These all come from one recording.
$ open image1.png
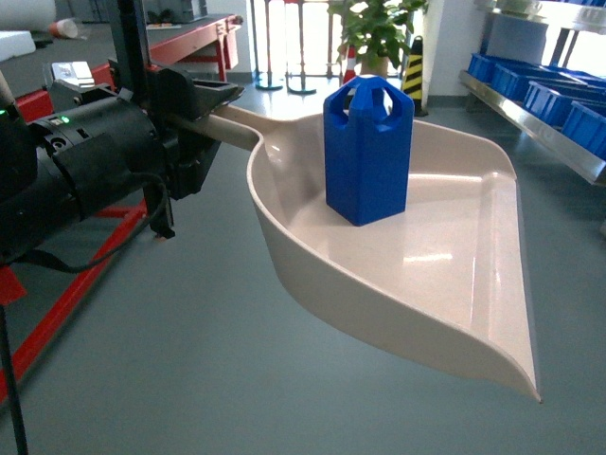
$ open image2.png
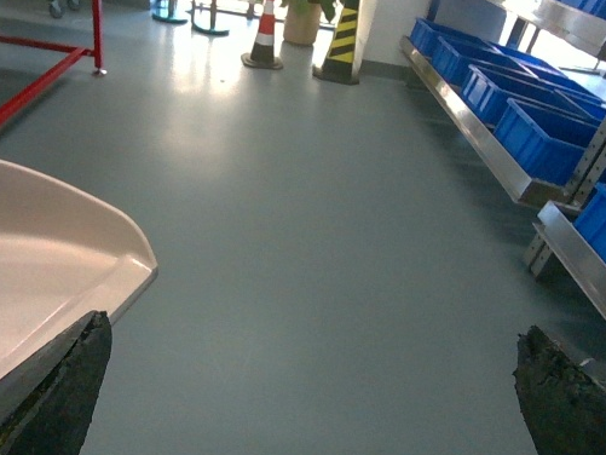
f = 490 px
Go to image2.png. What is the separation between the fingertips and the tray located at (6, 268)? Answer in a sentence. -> The distance from the fingertips to the tray located at (6, 268) is 24.9 cm.
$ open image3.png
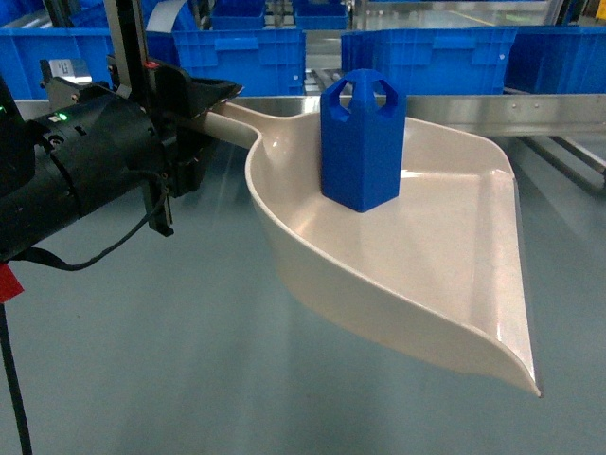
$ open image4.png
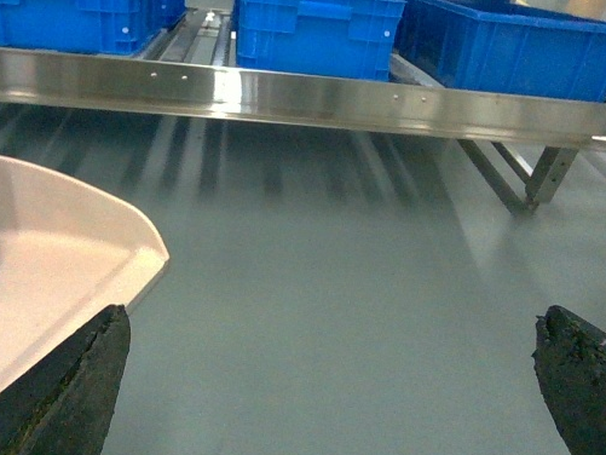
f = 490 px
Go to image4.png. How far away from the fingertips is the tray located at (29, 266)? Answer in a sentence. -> The distance from the fingertips to the tray located at (29, 266) is 23.9 cm.
